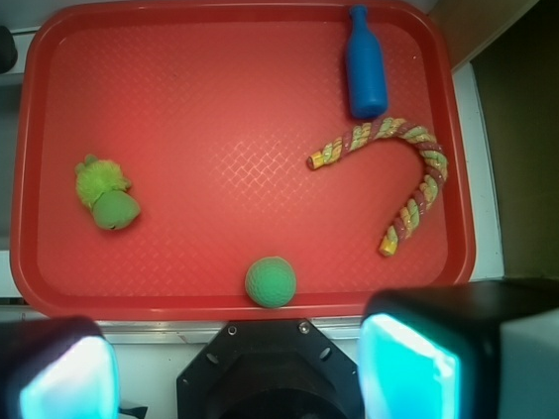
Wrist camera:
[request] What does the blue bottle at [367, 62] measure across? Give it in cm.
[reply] 3.3
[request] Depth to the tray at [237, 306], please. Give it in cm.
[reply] 27.0
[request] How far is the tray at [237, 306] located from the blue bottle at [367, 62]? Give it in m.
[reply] 0.239
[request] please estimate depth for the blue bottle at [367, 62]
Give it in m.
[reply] 0.283
